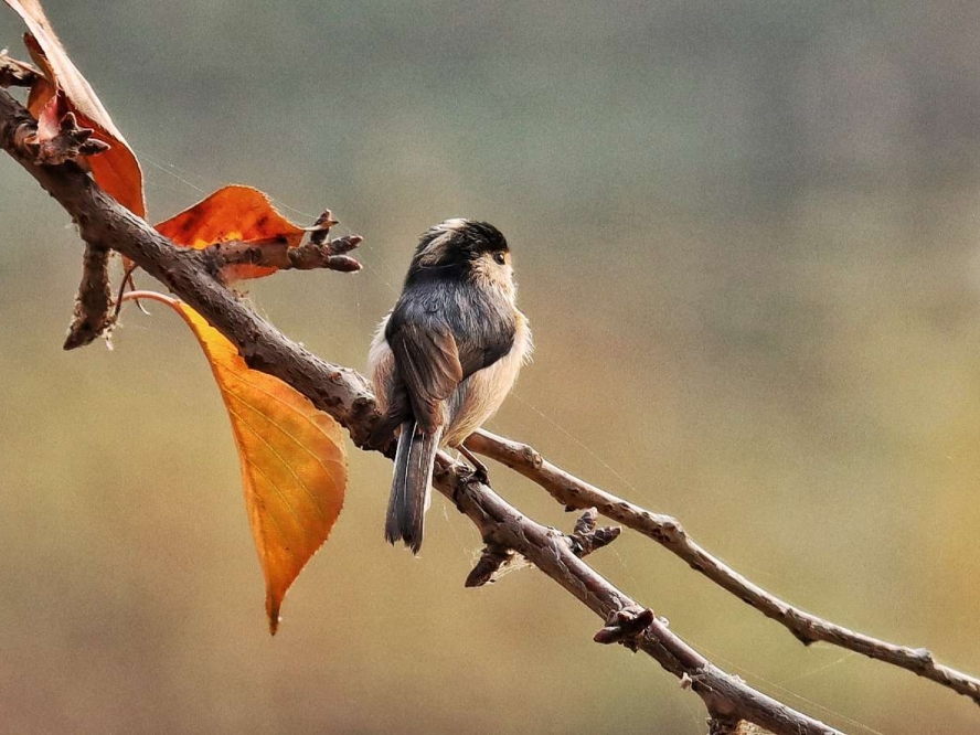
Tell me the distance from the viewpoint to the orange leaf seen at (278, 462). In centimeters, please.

roughly 43.1 centimeters

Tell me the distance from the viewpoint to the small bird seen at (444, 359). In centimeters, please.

roughly 43.0 centimeters

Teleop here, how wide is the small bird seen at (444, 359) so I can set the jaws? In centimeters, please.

roughly 4.3 centimeters

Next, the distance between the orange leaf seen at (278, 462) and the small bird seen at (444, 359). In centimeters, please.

roughly 5.7 centimeters

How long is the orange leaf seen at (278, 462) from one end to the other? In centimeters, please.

roughly 9.7 centimeters

